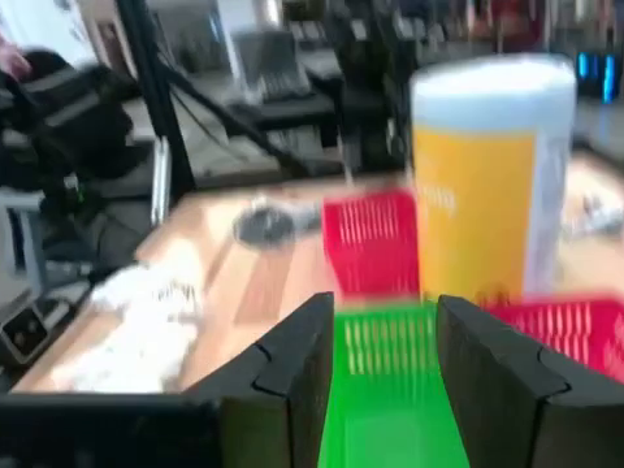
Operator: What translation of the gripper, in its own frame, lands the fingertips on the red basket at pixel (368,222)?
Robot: Right: 0.019 m, down: 0.122 m, forward: 0.422 m.
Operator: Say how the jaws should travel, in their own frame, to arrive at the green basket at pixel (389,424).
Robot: Right: 0.021 m, down: 0.174 m, forward: 0.135 m.
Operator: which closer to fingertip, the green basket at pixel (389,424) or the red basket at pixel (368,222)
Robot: The green basket.
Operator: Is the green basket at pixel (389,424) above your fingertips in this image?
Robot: No.
